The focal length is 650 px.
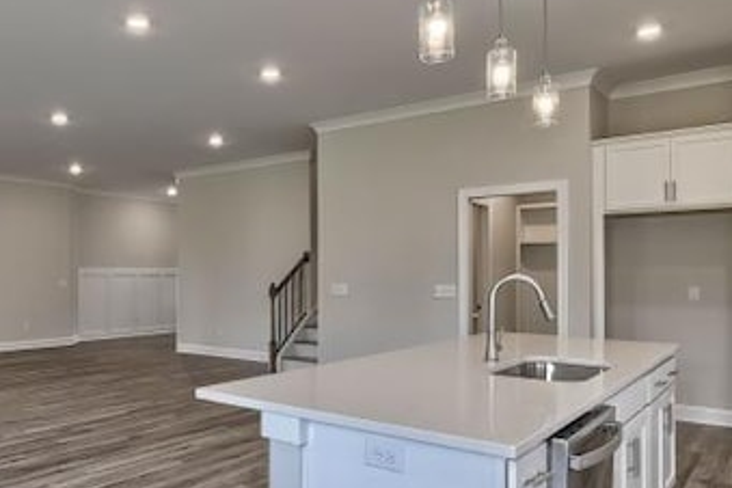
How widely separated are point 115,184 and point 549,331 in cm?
756

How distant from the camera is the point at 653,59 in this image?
5.56 m

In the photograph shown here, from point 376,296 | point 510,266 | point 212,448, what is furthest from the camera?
point 510,266

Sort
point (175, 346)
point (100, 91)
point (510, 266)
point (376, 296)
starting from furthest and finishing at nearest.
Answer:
1. point (175, 346)
2. point (510, 266)
3. point (376, 296)
4. point (100, 91)

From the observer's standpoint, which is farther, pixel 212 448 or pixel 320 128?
pixel 320 128

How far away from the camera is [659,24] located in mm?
4830

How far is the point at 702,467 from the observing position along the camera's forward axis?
473cm

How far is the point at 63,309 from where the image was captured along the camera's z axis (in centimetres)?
1063

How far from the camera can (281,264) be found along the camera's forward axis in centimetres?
927

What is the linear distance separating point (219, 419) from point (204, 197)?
5130 millimetres

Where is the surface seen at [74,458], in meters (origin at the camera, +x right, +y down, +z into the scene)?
(-2.00, 1.48, 4.13)

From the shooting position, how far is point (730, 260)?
19.5 feet

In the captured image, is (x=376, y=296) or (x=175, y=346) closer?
(x=376, y=296)

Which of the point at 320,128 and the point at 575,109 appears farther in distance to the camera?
the point at 320,128

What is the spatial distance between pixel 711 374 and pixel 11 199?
957 cm

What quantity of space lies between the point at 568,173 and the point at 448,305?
1.54 metres

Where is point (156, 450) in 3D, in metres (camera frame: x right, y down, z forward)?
(-1.52, 1.50, 4.46)

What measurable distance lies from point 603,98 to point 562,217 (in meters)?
1.15

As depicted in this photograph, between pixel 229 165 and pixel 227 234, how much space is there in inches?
40.7

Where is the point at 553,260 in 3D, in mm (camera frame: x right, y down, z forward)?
(2117, 212, 8216)

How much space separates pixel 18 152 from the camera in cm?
798

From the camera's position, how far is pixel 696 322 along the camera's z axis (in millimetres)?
6036

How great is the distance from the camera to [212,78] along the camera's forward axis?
535 cm
